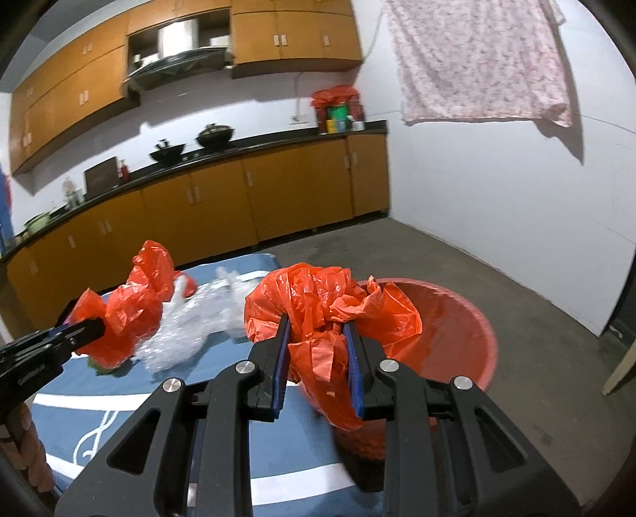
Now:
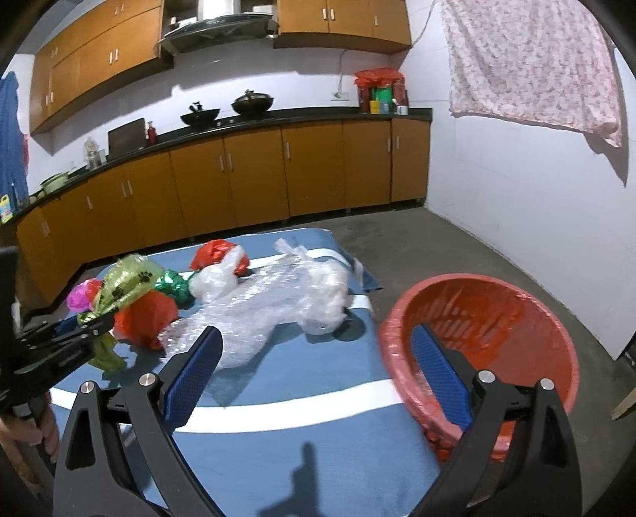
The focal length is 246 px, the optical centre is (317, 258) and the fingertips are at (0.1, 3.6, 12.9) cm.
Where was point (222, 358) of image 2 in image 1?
[171, 356]
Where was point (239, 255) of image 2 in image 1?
[184, 282]
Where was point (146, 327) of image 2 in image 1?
[124, 340]
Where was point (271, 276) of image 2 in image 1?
[203, 296]
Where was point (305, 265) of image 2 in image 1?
[233, 286]
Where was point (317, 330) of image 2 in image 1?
[238, 333]
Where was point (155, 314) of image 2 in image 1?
[129, 330]
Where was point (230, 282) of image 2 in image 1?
[179, 302]
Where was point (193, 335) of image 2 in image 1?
[153, 342]
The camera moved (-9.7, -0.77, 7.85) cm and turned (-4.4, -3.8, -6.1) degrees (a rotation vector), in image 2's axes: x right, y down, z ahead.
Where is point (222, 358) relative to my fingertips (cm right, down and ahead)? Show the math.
Same point in image 1: (171, 356)
Lens distortion: too large to triangulate
Depth by eye ≈ 21.0 cm
Right of the camera ≈ -9.1 cm
Down from the camera ≈ 9.6 cm
From the fingertips = (right, down, depth) − fingertips = (-9.1, 9.6, 21.0) − (0.1, 3.6, 12.9) = (-9.2, 6.0, 8.1) cm
Between the fingers? no
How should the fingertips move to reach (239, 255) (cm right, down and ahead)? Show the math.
Same point in image 1: (184, 282)
Lens distortion: too large to triangulate
Depth by eye ≈ 27.4 cm
Right of the camera ≈ -9.1 cm
Down from the camera ≈ -0.3 cm
From the fingertips = (right, down, depth) − fingertips = (-9.1, -0.3, 27.4) − (0.1, 3.6, 12.9) = (-9.2, -3.9, 14.5) cm
Between the fingers? no
